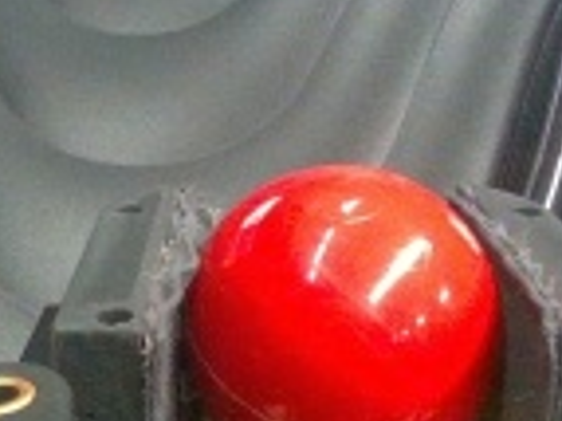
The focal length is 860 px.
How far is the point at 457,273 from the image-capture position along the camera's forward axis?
0.085 meters

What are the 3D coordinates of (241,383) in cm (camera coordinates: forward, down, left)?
(8.2, 1.7, 0.4)

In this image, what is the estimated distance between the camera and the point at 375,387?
0.079 m

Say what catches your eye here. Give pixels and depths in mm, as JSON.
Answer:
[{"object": "red ball", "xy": [343, 324], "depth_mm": 79}]

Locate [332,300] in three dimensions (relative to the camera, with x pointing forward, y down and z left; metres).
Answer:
(0.080, 0.009, -0.005)

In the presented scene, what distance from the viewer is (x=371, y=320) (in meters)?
0.080

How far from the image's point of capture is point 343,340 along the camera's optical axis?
0.079 metres

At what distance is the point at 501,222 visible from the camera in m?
0.096

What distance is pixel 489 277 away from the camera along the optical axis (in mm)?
89

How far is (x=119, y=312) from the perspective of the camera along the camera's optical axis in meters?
0.077

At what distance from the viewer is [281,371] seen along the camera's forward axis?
80 mm
